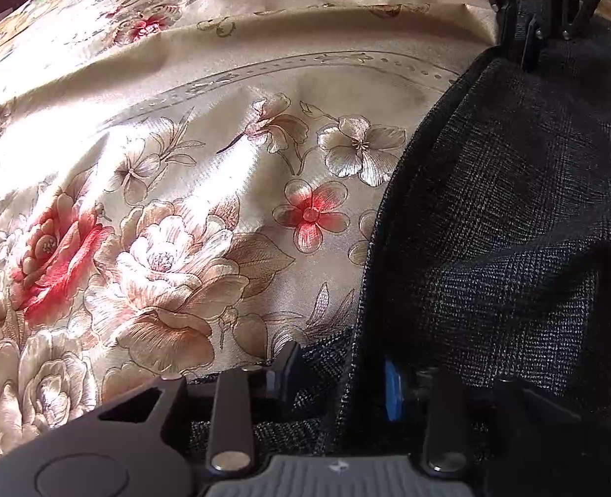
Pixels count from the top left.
Estimate the distance from the camera to the shiny floral cloth at column 163, row 160. Tell me briefly. It's about 8.8 inches away.
Pixel column 397, row 402 — depth? Tell me briefly. I'd estimate 3.5 inches.
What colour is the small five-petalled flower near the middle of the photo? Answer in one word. Red
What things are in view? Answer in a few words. Shiny floral cloth, dark woven fabric, black gripper parts
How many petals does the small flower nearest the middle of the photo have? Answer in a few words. Five petals
